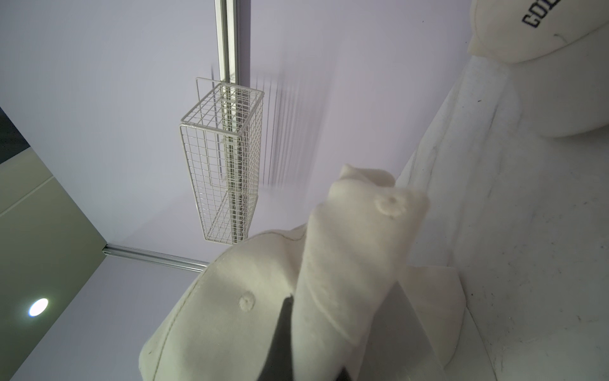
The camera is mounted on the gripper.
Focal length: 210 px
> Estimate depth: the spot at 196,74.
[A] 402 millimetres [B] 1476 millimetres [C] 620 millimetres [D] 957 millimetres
[A]
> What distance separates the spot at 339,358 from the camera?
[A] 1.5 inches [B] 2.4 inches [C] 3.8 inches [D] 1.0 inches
[B]
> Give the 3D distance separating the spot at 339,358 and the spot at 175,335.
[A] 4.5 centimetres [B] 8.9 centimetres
[B]
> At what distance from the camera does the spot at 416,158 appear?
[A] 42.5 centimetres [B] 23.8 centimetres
[A]
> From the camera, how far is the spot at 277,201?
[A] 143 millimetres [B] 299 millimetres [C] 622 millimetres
[C]
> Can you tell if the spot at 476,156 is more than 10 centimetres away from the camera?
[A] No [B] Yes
[B]
